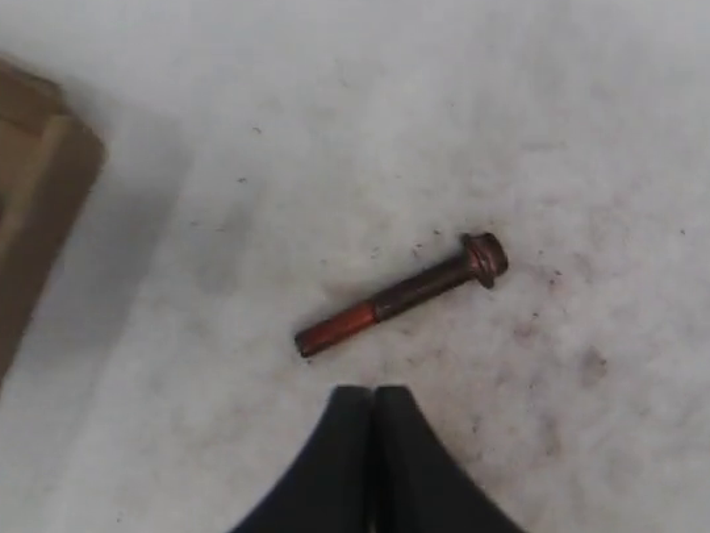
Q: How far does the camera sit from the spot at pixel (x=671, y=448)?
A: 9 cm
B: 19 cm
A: B
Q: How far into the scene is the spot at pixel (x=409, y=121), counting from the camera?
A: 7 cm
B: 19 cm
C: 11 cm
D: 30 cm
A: B
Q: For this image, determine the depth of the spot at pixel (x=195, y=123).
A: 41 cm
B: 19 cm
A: B
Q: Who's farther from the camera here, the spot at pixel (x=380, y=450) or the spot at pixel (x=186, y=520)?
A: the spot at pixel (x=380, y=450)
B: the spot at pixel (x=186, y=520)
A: B
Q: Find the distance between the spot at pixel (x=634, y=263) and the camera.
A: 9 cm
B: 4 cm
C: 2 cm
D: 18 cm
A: D
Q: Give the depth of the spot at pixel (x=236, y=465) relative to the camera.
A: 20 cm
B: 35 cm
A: A
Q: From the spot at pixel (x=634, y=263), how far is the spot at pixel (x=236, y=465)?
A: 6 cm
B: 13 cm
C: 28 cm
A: B
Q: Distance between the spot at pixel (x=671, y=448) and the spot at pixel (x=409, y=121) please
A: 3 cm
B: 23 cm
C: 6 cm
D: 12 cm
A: D
